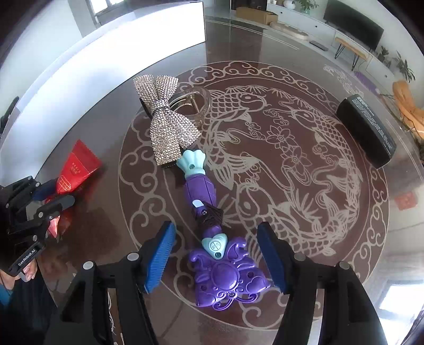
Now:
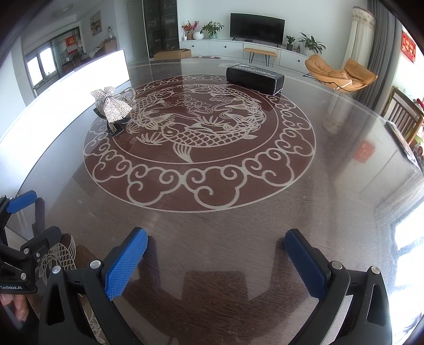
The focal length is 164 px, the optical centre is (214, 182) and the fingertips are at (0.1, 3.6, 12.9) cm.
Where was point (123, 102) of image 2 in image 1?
[184, 119]
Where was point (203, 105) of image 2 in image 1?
[302, 159]
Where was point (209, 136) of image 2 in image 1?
[291, 238]
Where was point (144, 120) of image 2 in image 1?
[215, 154]
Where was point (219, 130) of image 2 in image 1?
[305, 230]
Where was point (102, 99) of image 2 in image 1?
[151, 109]
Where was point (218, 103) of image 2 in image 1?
[320, 165]
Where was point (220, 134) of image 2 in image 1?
[304, 238]
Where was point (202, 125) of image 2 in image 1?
[290, 210]
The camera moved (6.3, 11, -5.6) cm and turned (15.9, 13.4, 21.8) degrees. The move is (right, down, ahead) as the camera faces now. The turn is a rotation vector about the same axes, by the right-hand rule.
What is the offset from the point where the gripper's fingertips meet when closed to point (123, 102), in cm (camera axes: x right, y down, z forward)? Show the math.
In image 1: (184, 119)
Lens distortion: too large to triangulate
Depth: about 17.3 cm
Right of the camera: about -12.2 cm
Down from the camera: about -10.6 cm
Offset = (right, down, depth) - fingertips = (-12.2, -10.6, 17.3) - (0.1, 3.6, 12.9) = (-12.3, -14.2, 4.4) cm
Is that point where the fingertips would close? no
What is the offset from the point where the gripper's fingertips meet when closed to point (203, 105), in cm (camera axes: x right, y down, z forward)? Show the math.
In image 1: (302, 159)
Lens distortion: large, but it has little effect on this depth
With the camera's turn undone = (302, 159) rotated by (-15.9, -13.4, -21.8) degrees = (252, 183)
Disparity in y = 183 - 105 = 78 px
Pixels from centre = 183 - 182 = 1 px
Depth = (focal length * move down - pixels from centre * move ahead) / disparity = (164 * 11 - 1 * (-5.6)) / 78 = (1804 - (-5.6)) / 78 = 1809.6 / 78 = 23.2 cm
Right of the camera: about -1.8 cm
Down from the camera: about -11.9 cm
Offset = (right, down, depth) - fingertips = (-1.8, -11.9, 23.2) - (0.1, 3.6, 12.9) = (-1.9, -15.5, 10.3) cm
Is that point where the fingertips would close? no
